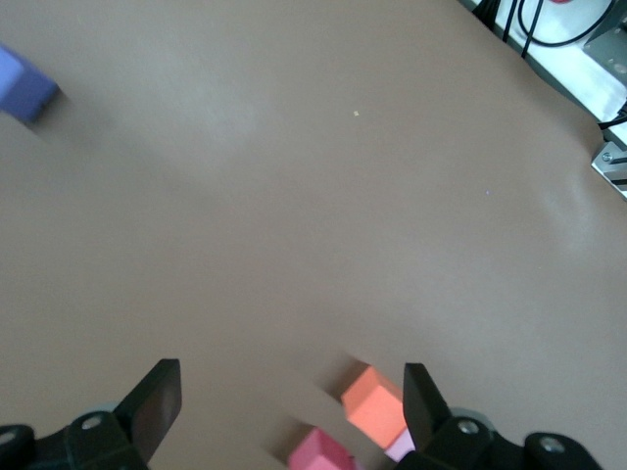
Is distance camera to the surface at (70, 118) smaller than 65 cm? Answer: Yes.
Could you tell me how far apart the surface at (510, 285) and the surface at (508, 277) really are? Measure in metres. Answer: 0.011 m
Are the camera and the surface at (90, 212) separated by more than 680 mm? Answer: No.
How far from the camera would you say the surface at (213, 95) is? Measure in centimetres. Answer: 48.0 cm from the camera.
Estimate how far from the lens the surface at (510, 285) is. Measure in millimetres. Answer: Approximately 518 mm.
